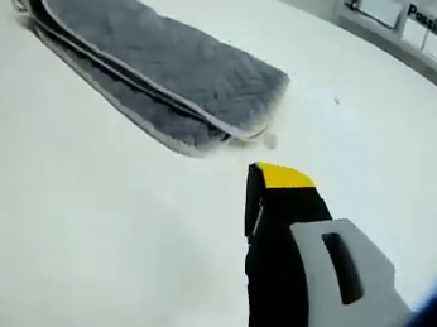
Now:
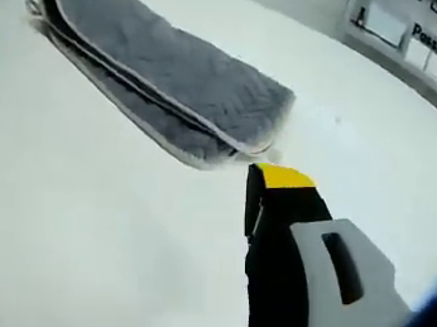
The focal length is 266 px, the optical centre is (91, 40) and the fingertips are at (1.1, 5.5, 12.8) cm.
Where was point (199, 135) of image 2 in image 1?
[189, 121]
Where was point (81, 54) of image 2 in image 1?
[67, 47]
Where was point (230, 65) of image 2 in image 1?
[218, 49]
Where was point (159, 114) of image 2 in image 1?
[147, 102]
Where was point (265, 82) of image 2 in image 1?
[257, 66]
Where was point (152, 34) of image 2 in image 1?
[139, 24]
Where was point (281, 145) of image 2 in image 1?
[276, 129]
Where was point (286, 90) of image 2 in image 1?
[279, 73]
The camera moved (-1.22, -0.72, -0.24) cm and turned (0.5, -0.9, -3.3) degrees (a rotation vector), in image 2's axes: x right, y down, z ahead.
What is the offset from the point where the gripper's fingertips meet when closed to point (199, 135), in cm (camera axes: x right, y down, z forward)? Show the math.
Same point in image 1: (189, 121)
Lens distortion: too large to triangulate
Depth ~ 21.3 cm
Right of the camera ~ 9.7 cm
Down from the camera ~ 8.4 cm
From the fingertips = (right, down, depth) - fingertips = (9.7, 8.4, 21.3) - (1.1, 5.5, 12.8) = (8.6, 2.9, 8.5) cm
Would closing now pinch that exact spot? no
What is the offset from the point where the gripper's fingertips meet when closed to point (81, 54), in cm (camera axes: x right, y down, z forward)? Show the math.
Same point in image 1: (67, 47)
Lens distortion: small
Without the rotation = (67, 47) rotated by (-0.5, 0.9, 3.3) degrees = (71, 48)
Shift in x = 71 - 81 = -10 px
Pixels from centre = 71 - 91 = -20 px
Depth = (focal length * move right - pixels from centre * move ahead) / shift = (266 * (-1.22) - (-20) * (-0.24)) / (-10) = (-324.52 - 4.8) / (-10) = -329.32 / (-10) = 32.9 cm
Right of the camera = (x - centre x) * depth / focal length = (81 - 91) * 32.9 / 266 = -1.2 cm
Down from the camera = (y - centre y) * depth / focal length = (54 - 40) * 32.9 / 266 = 1.7 cm
From the fingertips = (right, down, depth) - fingertips = (-1.2, 1.7, 32.9) - (1.1, 5.5, 12.8) = (-2.3, -3.8, 20.1) cm
Would closing now pinch that exact spot? no
